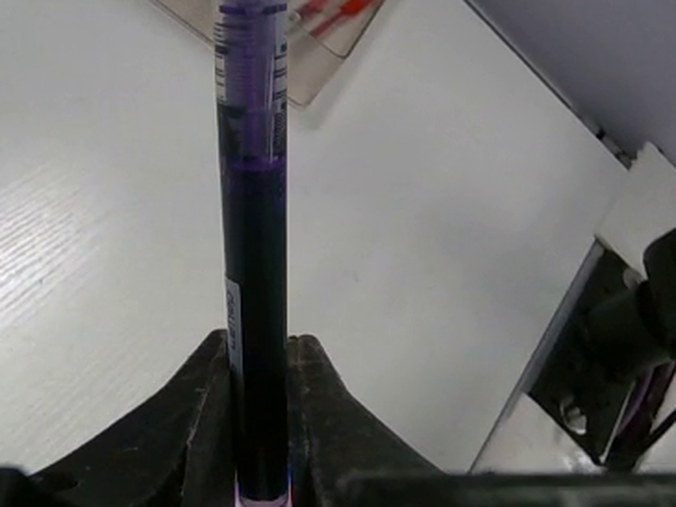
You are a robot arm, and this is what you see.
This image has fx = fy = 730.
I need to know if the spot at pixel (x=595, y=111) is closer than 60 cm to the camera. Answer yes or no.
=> No
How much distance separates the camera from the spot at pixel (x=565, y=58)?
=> 78.6 cm
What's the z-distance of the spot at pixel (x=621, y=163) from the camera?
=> 77.8 cm
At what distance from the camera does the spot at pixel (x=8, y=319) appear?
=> 36.6 cm
